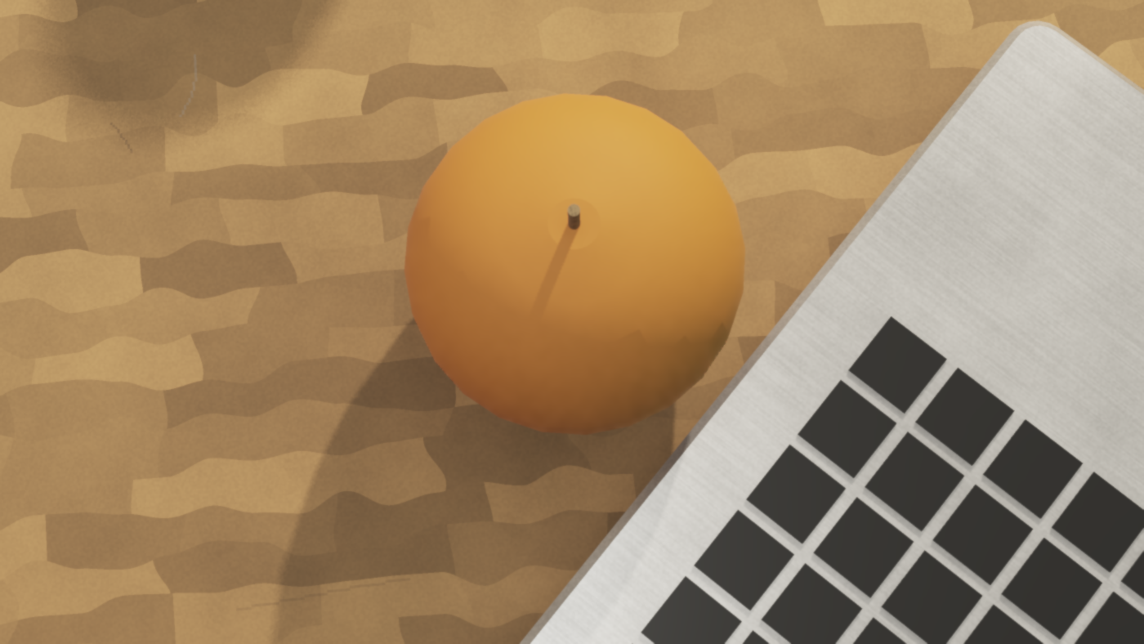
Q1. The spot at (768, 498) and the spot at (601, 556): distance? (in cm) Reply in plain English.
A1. In the real scene, the spot at (768, 498) and the spot at (601, 556) are separated by 4.0 centimetres, point to point.

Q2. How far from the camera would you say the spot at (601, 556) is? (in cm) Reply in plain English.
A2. The distance from the camera to the spot at (601, 556) is 42.0 centimetres.

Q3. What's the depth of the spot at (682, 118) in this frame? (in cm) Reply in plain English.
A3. The estimated depth of the spot at (682, 118) from the camera is 45.4 centimetres.

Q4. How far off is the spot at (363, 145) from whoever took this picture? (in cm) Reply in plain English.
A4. The scene depth at the spot at (363, 145) is 45.3 centimetres.

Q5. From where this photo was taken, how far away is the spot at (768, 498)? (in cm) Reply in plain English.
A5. The estimated depth of the spot at (768, 498) from the camera is 42.1 centimetres.

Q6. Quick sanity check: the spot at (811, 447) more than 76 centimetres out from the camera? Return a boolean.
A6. False

